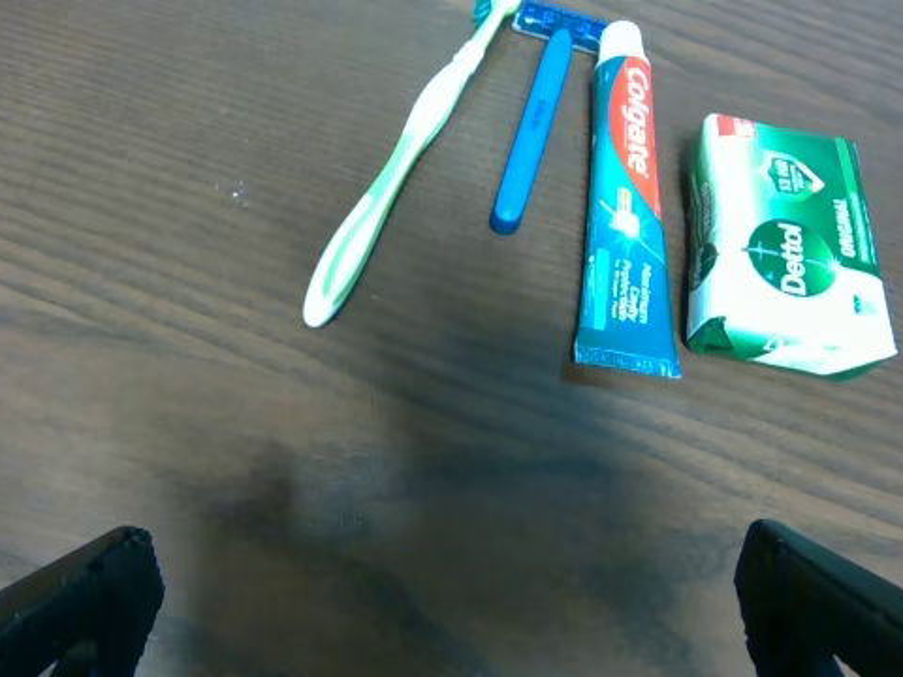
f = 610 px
<question>Asked to hand over the right-hand one of the two as seen in the picture, which would you give, the green soap packet at pixel (787, 290) or the toothpaste tube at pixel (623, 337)?</question>
<answer>The green soap packet.</answer>
<question>Which side of the toothpaste tube is its near side to the gripper, left or right, as the camera sees it?</question>
<answer>Left.</answer>
